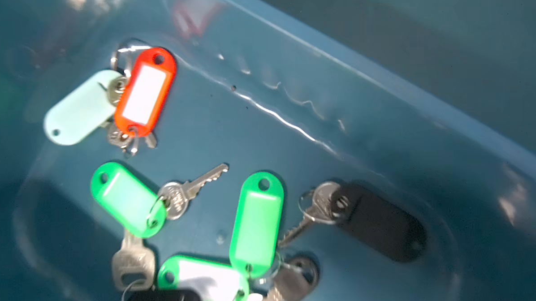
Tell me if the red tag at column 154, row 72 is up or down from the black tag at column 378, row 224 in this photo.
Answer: Up.
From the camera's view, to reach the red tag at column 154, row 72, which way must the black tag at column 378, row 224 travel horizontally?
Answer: Left.
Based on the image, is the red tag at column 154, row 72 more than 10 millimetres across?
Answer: Yes.
